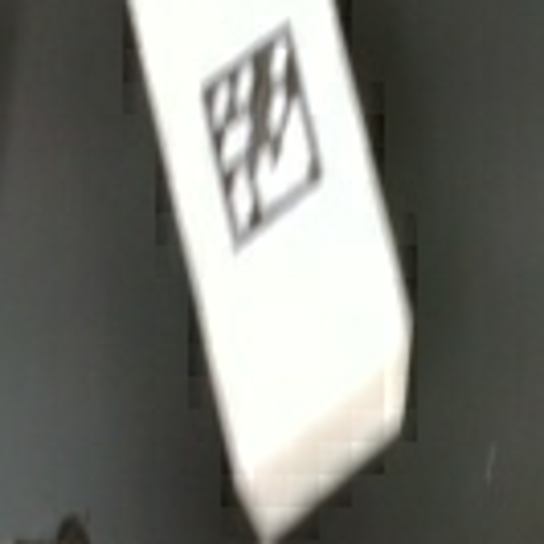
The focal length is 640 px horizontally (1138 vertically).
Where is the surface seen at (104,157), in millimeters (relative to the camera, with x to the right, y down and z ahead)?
(-40, -16, 161)

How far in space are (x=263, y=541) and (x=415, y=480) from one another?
0.119 feet

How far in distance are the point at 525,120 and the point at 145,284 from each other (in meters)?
0.096

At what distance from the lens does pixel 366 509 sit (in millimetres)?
150

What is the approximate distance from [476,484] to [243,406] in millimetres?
63

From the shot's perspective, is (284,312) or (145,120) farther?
(145,120)

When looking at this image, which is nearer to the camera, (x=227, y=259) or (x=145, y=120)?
(x=227, y=259)

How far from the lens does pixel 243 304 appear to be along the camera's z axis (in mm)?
121

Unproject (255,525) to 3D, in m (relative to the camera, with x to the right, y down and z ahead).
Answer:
(-0.004, 0.033, 0.151)

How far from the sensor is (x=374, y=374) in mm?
120

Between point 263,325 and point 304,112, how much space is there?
0.96 inches

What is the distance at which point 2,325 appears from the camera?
0.159m

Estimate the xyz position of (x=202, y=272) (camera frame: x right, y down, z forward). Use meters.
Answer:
(-0.013, 0.000, 0.123)

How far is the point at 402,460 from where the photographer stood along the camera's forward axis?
151 millimetres

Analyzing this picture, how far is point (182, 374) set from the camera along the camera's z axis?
155 mm

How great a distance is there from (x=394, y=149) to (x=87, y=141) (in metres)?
0.075

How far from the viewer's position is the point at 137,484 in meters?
0.154

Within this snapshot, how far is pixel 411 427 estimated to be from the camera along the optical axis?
5.96 inches

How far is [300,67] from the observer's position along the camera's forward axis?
0.125m

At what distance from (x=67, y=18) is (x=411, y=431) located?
101mm

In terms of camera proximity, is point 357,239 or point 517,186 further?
point 517,186
